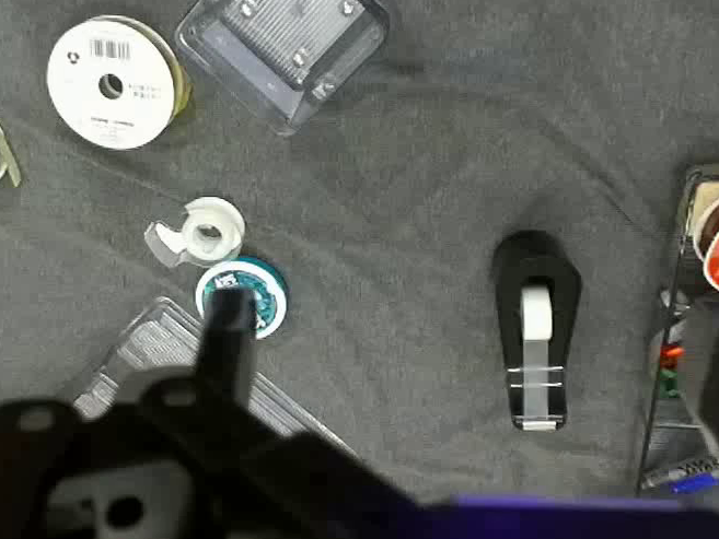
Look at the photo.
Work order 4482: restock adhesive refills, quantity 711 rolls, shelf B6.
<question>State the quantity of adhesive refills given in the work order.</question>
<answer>711 rolls</answer>
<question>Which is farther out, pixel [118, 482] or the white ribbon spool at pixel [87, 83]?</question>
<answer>white ribbon spool at pixel [87, 83]</answer>
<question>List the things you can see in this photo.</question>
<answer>A black tape dispenser, a small clear tape roll, a white spool, a round teal and white item, clear plastic trays, a rack holding markers and other items, and part of the gripper, all over a grey cloth.</answer>
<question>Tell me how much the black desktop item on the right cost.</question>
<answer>Can't tell from the photo.</answer>
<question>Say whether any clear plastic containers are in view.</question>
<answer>Yes, there are clear plastic containers in view.</answer>
